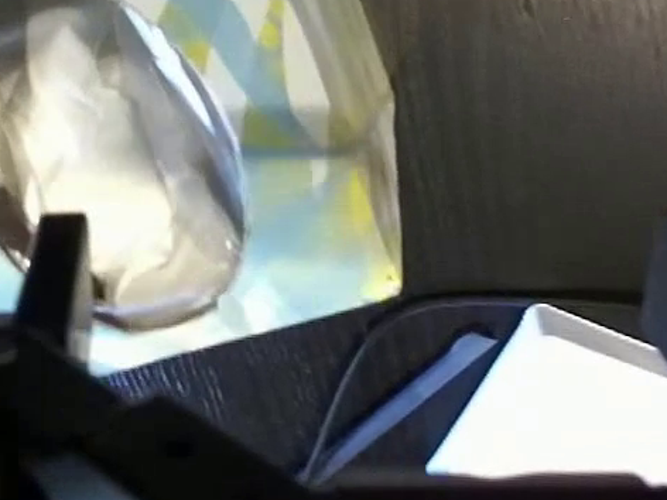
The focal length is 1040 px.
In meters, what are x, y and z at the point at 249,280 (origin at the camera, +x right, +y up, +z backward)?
(-0.020, -0.007, -0.245)

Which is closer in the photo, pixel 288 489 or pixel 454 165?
pixel 288 489

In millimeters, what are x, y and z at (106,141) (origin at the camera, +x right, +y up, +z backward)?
(-53, 25, -235)

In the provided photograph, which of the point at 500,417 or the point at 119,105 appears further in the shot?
the point at 500,417

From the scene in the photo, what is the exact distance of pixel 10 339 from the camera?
0.375 feet

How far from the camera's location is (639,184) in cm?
38.0

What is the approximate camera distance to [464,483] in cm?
10.4

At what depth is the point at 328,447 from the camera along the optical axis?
44.2 centimetres

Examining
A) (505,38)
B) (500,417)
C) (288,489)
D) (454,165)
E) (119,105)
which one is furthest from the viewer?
(500,417)

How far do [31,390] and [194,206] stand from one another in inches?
5.25

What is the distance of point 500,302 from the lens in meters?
0.401

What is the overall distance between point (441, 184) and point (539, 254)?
46 millimetres

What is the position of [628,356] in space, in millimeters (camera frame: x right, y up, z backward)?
(104, -37, -398)

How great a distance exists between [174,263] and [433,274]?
0.568 feet

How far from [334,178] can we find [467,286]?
18.3 cm

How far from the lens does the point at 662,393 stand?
400mm

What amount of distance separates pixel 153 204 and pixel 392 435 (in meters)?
0.223

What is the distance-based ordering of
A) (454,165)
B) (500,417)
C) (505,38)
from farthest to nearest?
1. (500,417)
2. (454,165)
3. (505,38)

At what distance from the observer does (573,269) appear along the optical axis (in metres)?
0.398

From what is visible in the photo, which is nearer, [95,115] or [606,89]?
[95,115]

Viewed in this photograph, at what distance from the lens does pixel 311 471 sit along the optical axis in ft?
1.464

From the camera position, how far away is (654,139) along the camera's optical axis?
37.1cm

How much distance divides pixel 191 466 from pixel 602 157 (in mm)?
307
